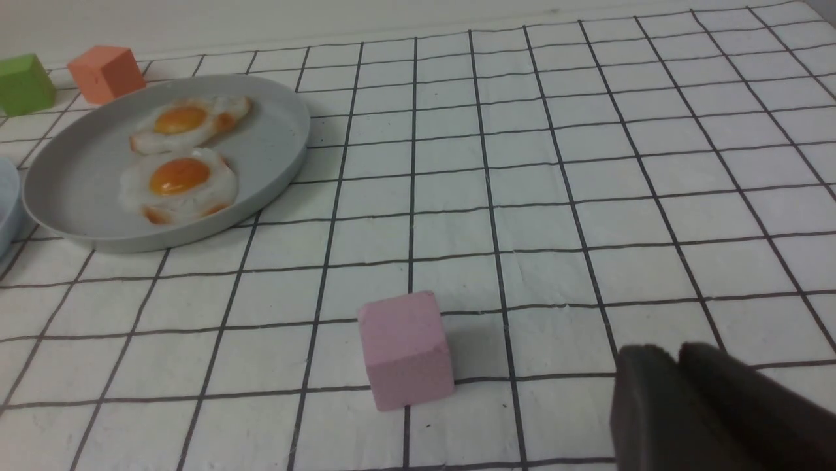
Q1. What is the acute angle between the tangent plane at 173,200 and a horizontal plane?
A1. 5°.

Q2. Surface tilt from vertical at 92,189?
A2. 89°.

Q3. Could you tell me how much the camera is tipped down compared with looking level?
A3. 42°.

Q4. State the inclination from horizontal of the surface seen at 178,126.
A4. 8°.

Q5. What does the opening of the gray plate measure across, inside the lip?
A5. 18.1 centimetres.

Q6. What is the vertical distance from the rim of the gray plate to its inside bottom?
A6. 1.6 centimetres.

